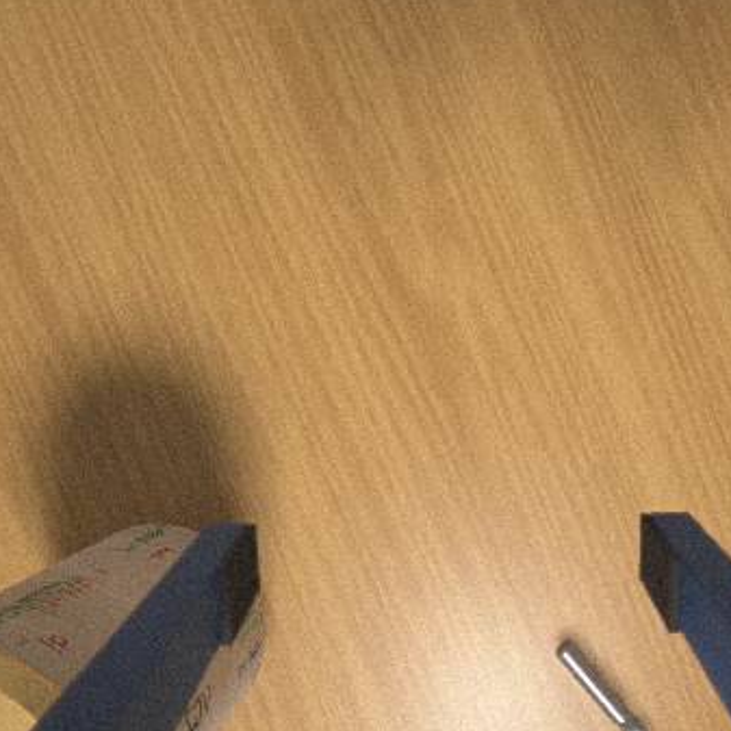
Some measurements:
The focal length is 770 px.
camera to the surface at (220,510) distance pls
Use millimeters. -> 280 mm
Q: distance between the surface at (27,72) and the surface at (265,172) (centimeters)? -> 9.3 cm
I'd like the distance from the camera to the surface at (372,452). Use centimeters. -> 26.9 cm
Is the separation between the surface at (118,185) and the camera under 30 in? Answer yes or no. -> yes
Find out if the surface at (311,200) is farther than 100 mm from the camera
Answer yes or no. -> yes
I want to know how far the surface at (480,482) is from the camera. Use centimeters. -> 26.2 cm
